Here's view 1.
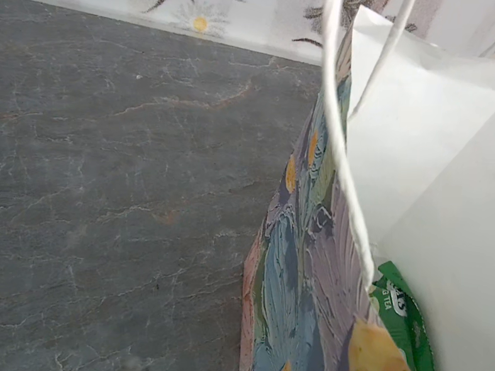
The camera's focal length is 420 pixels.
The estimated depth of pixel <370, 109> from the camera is 0.240 m.
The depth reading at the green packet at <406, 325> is 0.311 m.
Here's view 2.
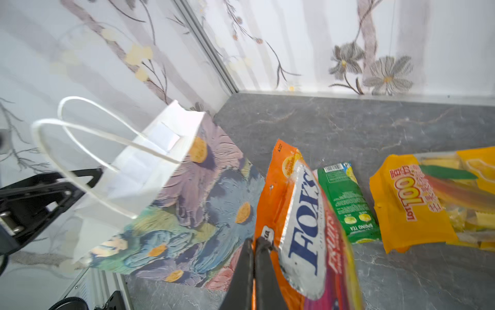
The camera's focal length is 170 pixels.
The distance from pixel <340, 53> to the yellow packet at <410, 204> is 0.373 m.
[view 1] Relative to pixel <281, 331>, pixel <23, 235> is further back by 0.153 m.
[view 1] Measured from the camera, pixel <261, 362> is 0.287 m away.
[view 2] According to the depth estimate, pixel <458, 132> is 0.319 m from the camera.
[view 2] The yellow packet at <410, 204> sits 0.236 m from the camera.
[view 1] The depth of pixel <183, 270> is 0.396 m.
